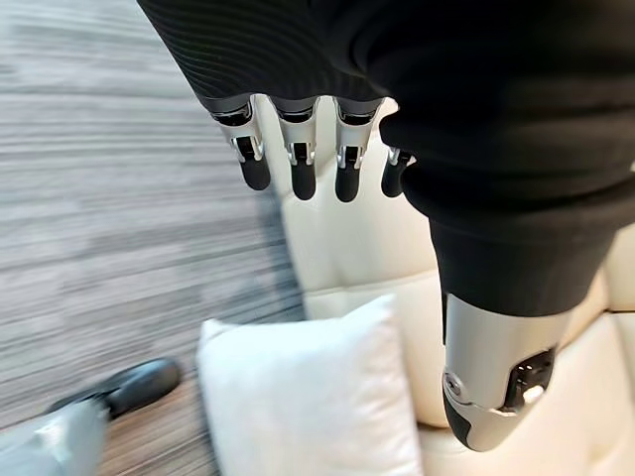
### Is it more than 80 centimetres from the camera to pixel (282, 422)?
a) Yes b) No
b

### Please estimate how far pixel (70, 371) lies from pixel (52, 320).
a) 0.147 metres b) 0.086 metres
b

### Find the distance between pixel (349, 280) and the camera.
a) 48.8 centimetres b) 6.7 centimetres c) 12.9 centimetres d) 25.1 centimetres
a

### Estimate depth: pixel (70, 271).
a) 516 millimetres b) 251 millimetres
a

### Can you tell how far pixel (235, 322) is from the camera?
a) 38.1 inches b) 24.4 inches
b

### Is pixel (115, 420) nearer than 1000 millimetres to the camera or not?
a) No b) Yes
b

